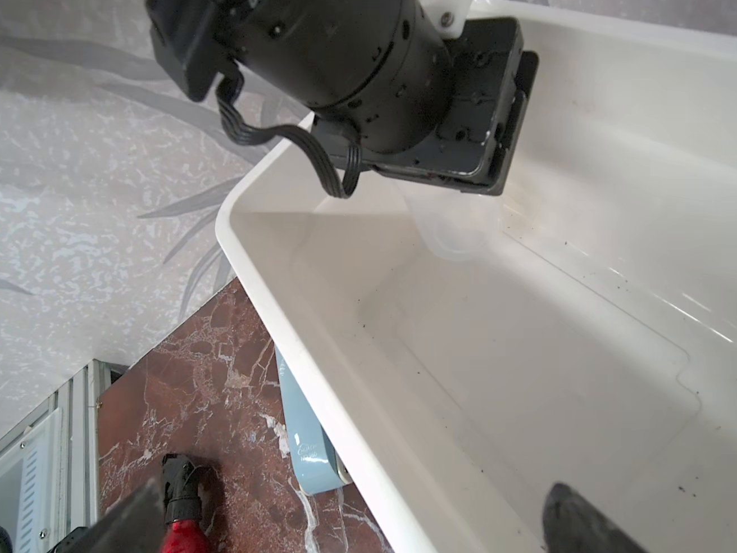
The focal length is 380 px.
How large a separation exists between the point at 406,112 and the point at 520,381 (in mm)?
224

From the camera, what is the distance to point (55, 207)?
0.408m

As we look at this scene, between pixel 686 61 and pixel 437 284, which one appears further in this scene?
pixel 437 284

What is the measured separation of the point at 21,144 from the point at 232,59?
0.398 meters

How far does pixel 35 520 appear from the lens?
0.435 m

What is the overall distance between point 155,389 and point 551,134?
49.5 cm

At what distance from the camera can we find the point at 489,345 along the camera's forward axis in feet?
1.067

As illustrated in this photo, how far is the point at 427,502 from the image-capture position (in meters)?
0.142

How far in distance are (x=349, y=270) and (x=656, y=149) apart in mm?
239

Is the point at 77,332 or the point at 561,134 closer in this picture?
the point at 561,134

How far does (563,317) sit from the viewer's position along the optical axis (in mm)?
313

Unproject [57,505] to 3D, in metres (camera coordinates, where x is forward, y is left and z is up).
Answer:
(0.433, 0.377, -0.260)

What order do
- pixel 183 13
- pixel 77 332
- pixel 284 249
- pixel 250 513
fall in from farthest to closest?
pixel 77 332 > pixel 250 513 > pixel 284 249 > pixel 183 13

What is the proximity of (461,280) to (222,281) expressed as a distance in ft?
1.239

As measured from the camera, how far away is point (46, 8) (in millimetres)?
319

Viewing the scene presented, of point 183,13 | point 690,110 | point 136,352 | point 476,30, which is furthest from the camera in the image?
point 136,352

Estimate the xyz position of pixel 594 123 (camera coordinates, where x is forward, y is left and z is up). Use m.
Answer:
(0.244, -0.138, 0.088)

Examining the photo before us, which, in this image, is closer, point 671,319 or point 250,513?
point 671,319

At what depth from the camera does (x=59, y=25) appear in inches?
12.95

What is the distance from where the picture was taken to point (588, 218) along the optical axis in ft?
0.993

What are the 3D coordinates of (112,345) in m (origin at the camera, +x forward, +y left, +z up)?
(0.546, 0.384, -0.097)

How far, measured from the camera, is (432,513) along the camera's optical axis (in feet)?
0.457

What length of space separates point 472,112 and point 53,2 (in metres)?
0.384
